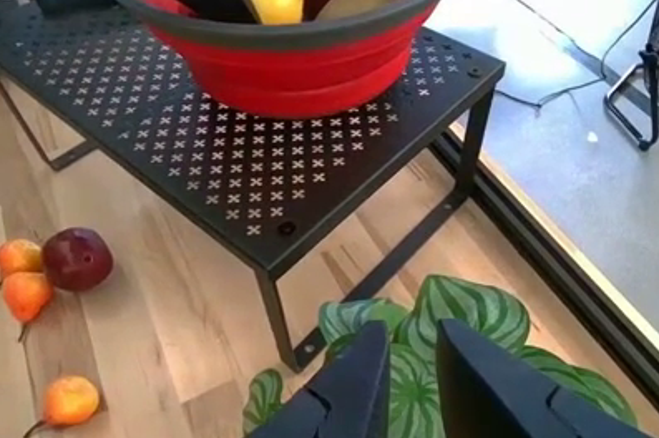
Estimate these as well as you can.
distance between the orange pear-shaped toy fruit at 72,395 and the dark red fruit at 77,254 = 10.2 centimeters
the dark red fruit at 77,254 width across = 4.6 centimeters
